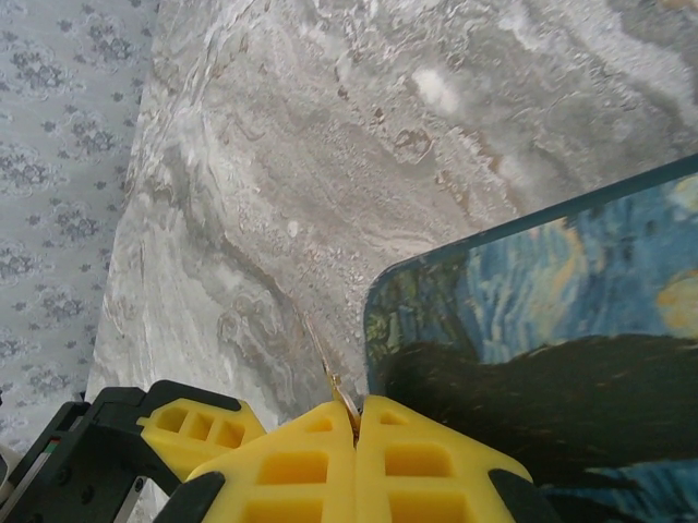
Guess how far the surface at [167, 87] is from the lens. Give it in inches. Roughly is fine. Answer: 17
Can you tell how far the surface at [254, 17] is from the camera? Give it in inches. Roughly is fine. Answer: 12
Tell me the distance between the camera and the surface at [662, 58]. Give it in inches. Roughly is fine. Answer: 5
